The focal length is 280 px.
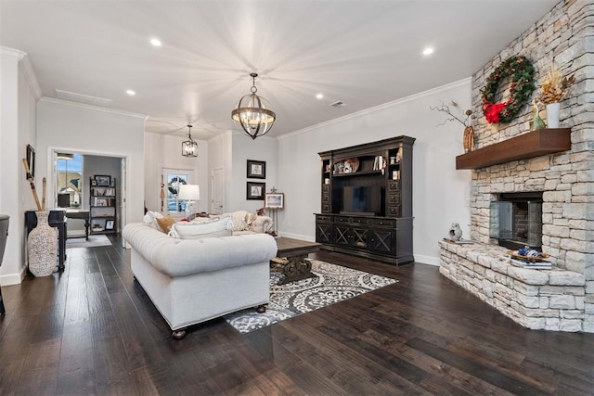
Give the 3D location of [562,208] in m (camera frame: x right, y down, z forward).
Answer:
(2.58, 0.10, 2.76)

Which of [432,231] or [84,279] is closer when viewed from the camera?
[84,279]

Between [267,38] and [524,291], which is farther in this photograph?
[267,38]

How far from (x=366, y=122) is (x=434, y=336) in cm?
454

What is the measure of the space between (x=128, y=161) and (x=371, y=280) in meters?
5.49

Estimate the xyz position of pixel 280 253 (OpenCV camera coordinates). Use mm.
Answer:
(-207, 709, 3615)

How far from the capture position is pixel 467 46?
11.5ft

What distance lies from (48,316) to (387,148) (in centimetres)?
510

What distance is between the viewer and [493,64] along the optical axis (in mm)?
3799

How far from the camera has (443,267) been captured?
13.9 ft

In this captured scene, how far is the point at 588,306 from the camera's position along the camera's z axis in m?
2.50

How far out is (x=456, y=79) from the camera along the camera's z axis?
442 centimetres

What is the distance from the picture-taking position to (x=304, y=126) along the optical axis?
727 centimetres

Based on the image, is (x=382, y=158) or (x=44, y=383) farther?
(x=382, y=158)

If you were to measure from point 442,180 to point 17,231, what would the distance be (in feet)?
20.6

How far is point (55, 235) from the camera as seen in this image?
416 centimetres

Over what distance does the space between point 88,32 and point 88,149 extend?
3203mm

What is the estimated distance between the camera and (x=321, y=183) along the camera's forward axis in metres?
6.54

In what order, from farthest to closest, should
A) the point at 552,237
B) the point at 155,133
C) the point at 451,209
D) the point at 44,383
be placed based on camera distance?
the point at 155,133 → the point at 451,209 → the point at 552,237 → the point at 44,383

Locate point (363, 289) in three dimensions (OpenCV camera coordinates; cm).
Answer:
(83, 115, 355)

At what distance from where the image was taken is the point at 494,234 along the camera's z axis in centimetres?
387

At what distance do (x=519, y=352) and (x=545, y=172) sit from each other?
1.90m

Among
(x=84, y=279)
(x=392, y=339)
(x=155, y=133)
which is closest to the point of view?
(x=392, y=339)
